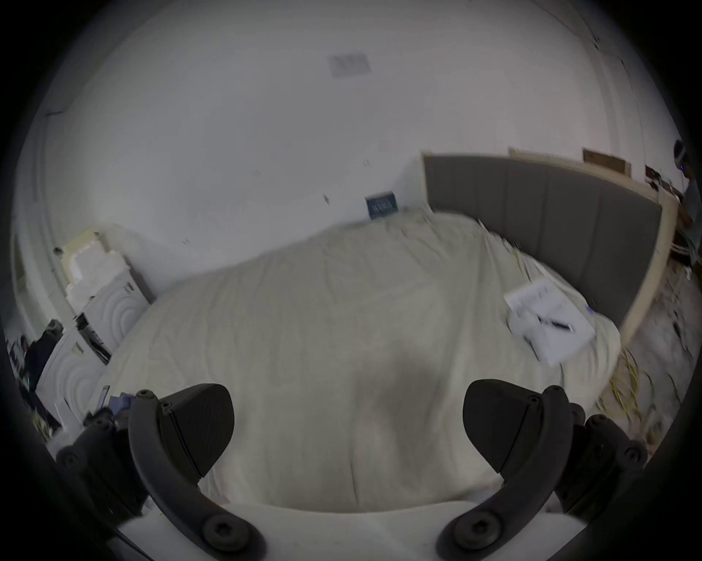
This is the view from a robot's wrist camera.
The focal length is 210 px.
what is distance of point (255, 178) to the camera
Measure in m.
Point (255, 178) sits about 0.810 m away.
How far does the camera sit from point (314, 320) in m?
It's roughly 0.494 m from the lens.
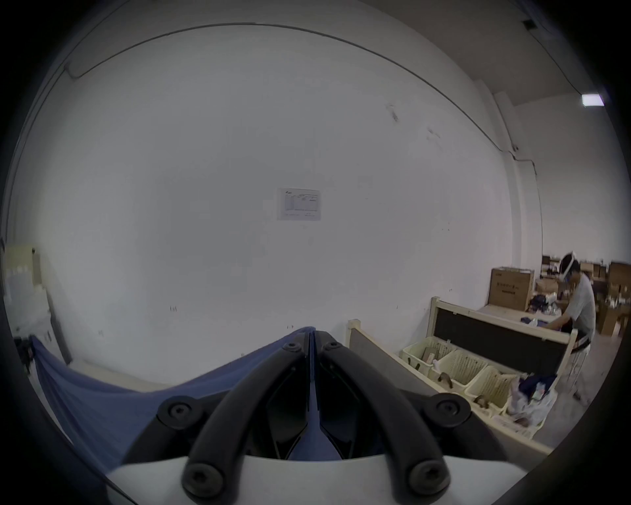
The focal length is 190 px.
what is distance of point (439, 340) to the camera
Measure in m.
Point (439, 340) sits about 1.211 m away.
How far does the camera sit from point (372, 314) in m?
It's roughly 1.105 m from the lens.
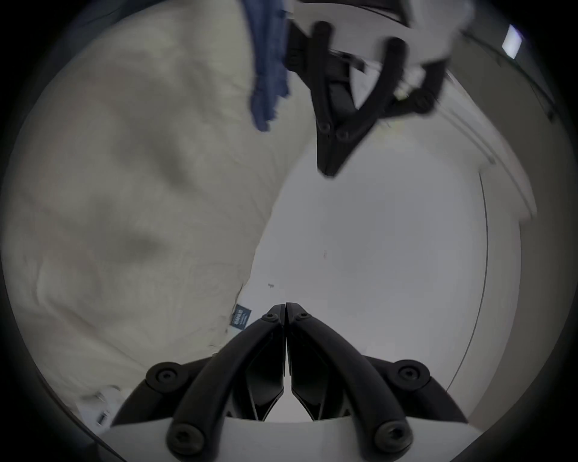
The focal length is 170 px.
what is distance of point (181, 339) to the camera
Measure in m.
Point (181, 339) sits about 0.436 m away.
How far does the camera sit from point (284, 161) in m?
It's roughly 0.903 m from the lens.
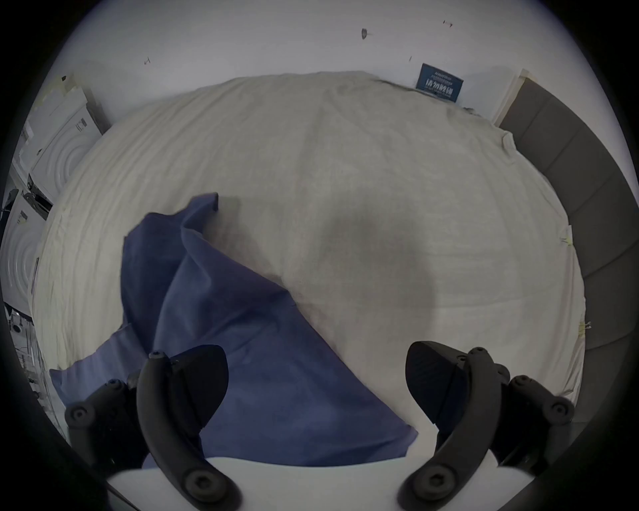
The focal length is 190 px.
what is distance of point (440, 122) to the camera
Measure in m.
Point (440, 122) sits about 0.291 m away.
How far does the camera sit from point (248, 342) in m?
It's roughly 0.131 m from the lens.
